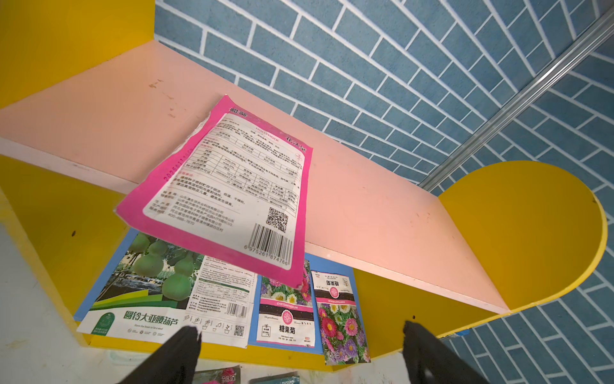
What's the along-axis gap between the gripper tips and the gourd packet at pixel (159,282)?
The along-axis distance from the fingertips to the gourd packet at pixel (159,282) works out to 7.3 in.
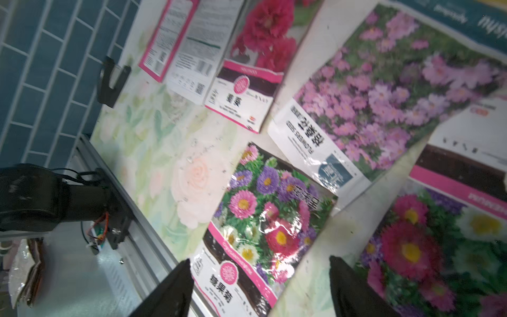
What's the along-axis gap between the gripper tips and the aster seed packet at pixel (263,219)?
The along-axis distance from the fingertips to the aster seed packet at pixel (263,219) works out to 3.2 in.
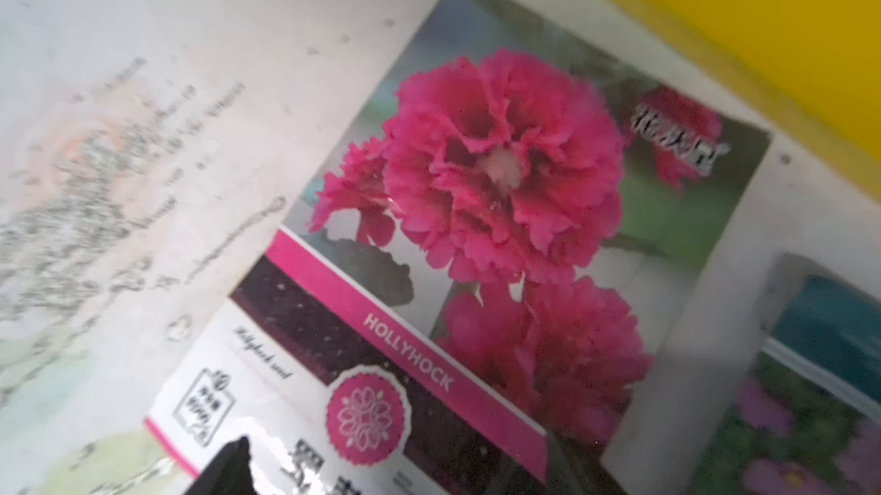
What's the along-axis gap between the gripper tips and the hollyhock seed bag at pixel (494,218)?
The along-axis distance from the fingertips to the hollyhock seed bag at pixel (494,218) works out to 2.5 in.
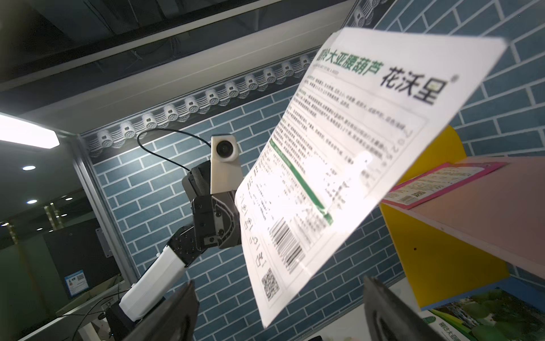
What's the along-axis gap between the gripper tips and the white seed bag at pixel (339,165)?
The along-axis distance from the fingertips to the white seed bag at pixel (339,165) works out to 1.1 in.
